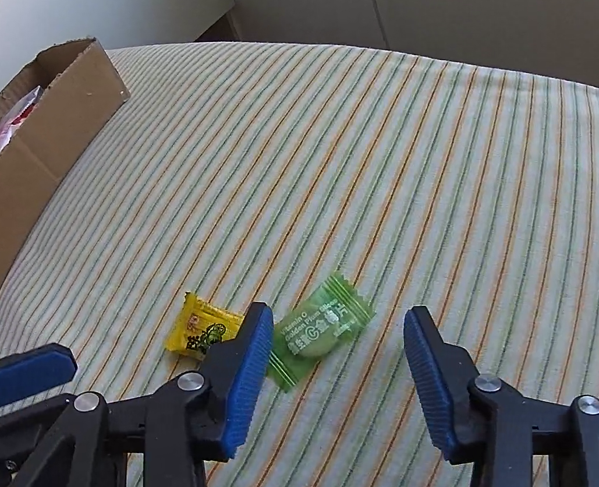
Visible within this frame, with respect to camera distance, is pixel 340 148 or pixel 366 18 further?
pixel 366 18

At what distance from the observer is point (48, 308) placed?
0.586 ft

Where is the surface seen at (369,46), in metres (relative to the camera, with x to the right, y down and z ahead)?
(0.118, -0.344, 0.553)

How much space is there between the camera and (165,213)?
189 millimetres

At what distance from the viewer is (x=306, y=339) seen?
0.440 ft

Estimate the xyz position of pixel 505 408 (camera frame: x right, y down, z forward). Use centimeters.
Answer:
(4.4, 3.7, 6.3)

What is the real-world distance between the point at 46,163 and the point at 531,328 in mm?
309

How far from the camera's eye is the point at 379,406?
0.119 meters

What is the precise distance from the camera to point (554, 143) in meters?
0.146

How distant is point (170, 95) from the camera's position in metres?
0.246

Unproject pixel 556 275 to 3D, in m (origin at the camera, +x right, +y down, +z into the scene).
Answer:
(0.104, 0.015, 0.119)

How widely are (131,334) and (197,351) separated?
4.5cm

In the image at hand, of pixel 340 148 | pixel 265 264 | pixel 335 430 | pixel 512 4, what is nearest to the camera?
pixel 335 430

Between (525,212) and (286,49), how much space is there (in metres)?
0.198

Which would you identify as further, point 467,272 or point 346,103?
point 346,103

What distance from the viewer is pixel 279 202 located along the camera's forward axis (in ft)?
0.567

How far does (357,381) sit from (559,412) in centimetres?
7.6

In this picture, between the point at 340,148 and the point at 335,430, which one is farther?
the point at 340,148

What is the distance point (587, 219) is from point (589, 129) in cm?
6.2

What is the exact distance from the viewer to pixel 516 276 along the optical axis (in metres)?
0.125

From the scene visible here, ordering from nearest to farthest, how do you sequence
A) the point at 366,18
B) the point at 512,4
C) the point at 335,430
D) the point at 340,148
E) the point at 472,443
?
the point at 472,443 → the point at 335,430 → the point at 340,148 → the point at 512,4 → the point at 366,18

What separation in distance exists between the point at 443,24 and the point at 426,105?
0.405 meters

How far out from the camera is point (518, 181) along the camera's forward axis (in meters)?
0.144
